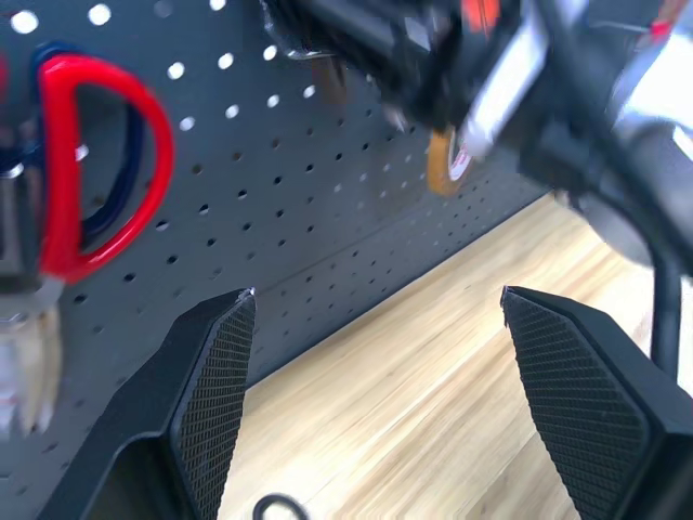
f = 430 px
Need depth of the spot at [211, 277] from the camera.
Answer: approximately 261 millimetres
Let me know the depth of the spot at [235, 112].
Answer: approximately 209 millimetres
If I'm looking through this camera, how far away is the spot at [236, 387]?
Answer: approximately 89 millimetres
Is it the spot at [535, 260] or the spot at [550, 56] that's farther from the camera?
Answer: the spot at [535, 260]
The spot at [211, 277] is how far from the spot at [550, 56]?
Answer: approximately 209 millimetres
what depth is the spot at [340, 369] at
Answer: approximately 372 millimetres
